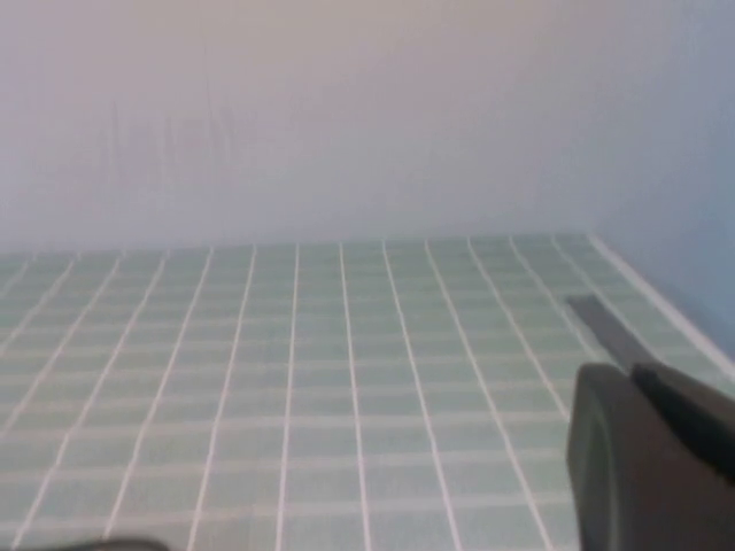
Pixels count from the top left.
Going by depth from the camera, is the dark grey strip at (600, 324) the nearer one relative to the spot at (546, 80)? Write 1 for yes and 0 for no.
1
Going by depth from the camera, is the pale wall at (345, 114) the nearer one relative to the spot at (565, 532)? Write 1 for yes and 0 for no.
0
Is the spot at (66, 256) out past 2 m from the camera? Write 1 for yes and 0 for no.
0
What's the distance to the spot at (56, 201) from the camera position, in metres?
0.802 m
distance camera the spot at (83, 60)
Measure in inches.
28.5 in
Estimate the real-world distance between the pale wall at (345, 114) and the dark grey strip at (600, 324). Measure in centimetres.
35.7 cm
